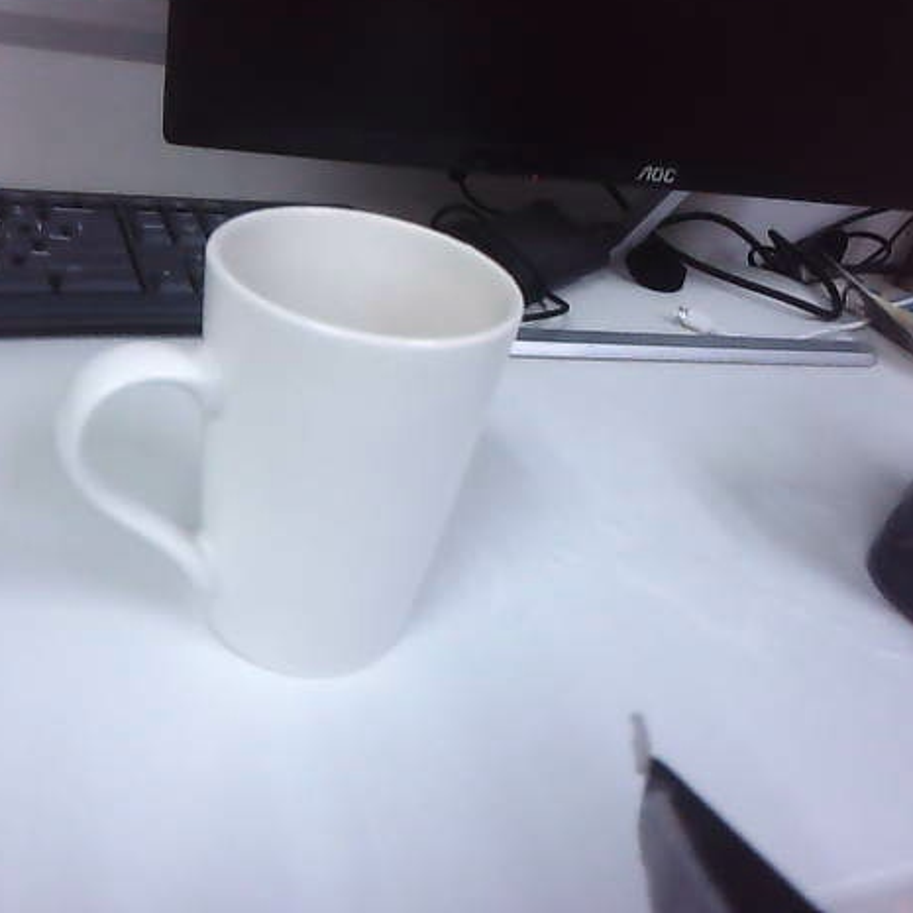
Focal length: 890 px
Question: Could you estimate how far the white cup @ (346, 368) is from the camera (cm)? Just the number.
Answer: 20.8

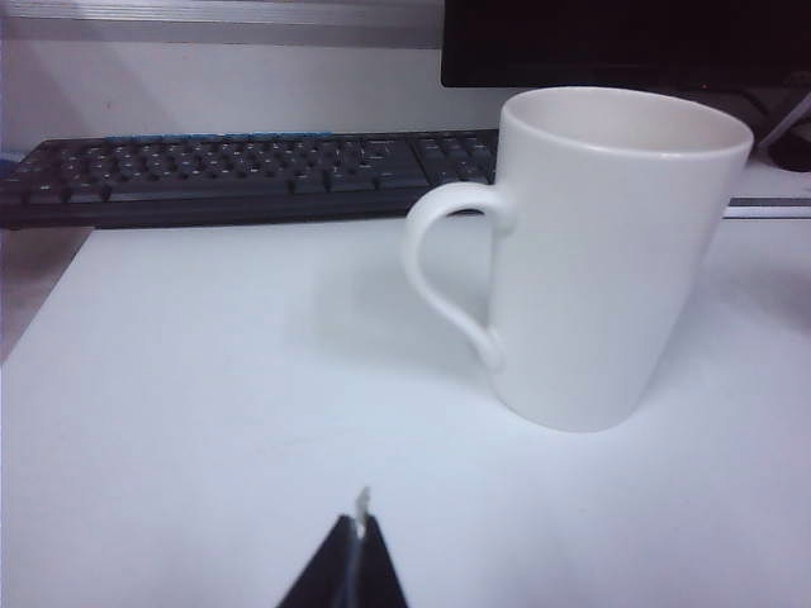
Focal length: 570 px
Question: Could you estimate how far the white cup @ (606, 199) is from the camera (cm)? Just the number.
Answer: 18.1

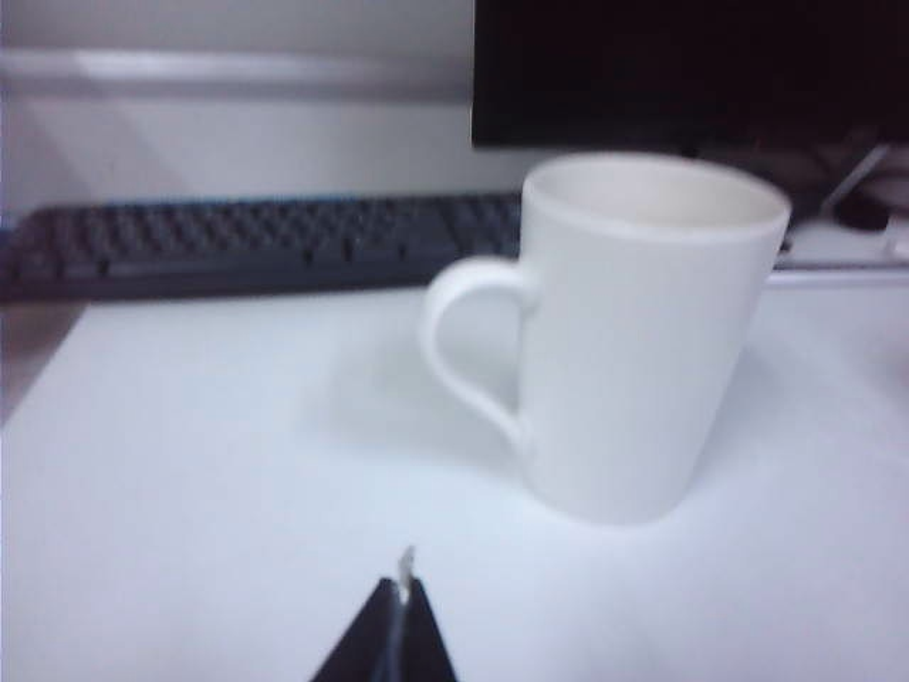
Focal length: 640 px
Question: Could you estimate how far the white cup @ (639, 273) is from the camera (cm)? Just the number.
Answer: 18.8

